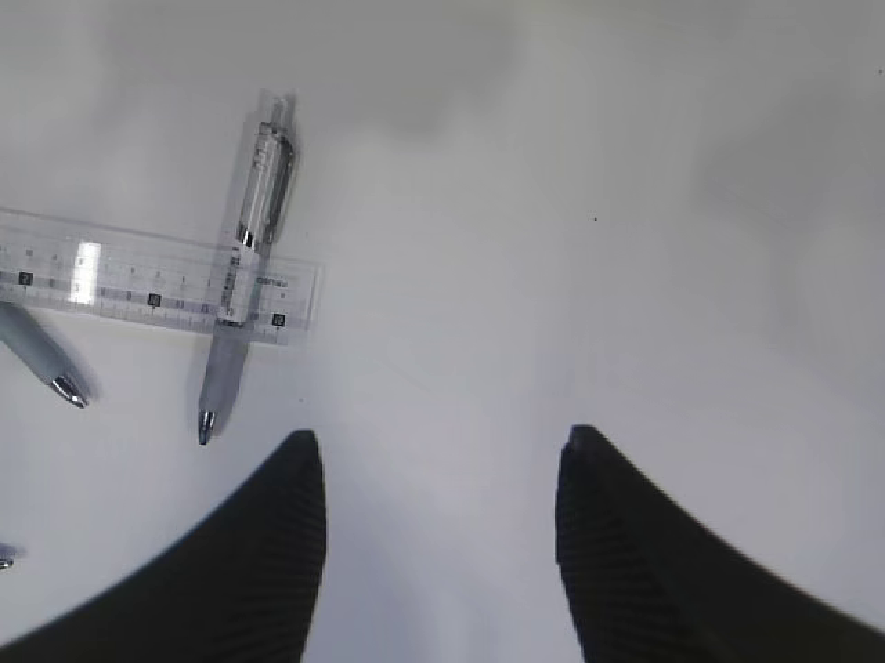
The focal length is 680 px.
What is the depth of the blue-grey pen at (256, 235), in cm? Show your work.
Real size ≈ 14.7 cm
Endpoints: (213, 431), (287, 99)
Size in the image = √((287 - 213)² + (431 - 99)²) = 340 px
Distance = focal length × real size / size in the image = 680 × 14.7 / 340 = 29.4 cm
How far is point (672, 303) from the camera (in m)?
0.31
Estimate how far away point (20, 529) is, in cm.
29.7
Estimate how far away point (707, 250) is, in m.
0.31
